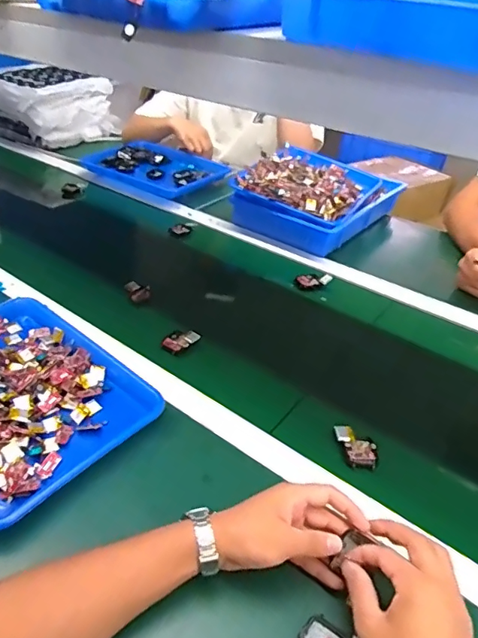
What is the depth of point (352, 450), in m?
0.573
